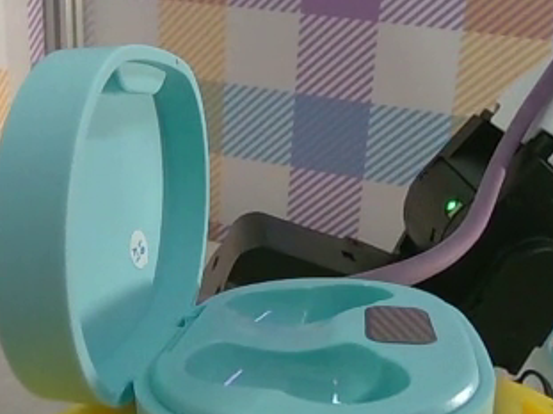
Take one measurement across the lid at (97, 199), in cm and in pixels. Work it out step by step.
Real size ≈ 3.7 cm
Endpoints: (97, 48), (97, 400)
Apparent size = 400 − 48 = 352 px
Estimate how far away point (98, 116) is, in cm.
8.5
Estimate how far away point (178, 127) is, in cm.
10.7
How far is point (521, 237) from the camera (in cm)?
25.7
